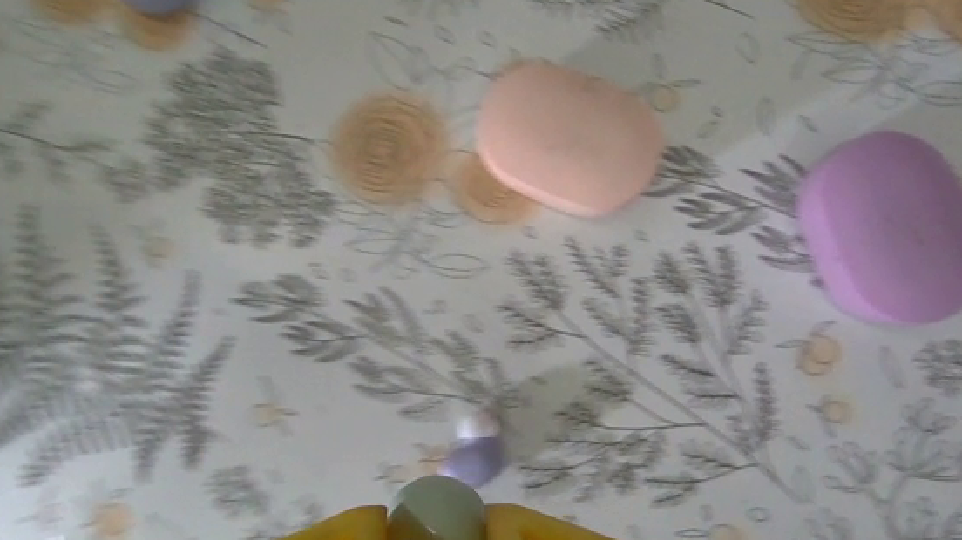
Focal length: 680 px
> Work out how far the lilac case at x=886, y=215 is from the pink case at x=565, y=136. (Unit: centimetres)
9.6 cm.
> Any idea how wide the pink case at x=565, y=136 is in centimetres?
5.8 cm.
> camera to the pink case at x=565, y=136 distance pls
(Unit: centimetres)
21.1 cm.
